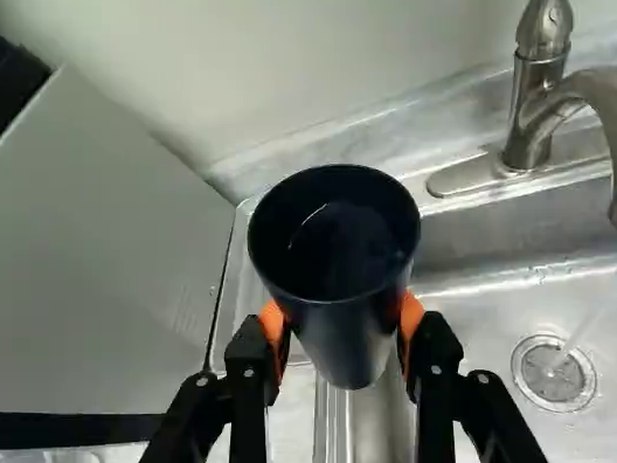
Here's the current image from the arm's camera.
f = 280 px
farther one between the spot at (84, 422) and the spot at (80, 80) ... The spot at (80, 80)
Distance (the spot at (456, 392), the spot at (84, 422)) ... 33.8 cm
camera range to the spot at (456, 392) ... 10.8 cm
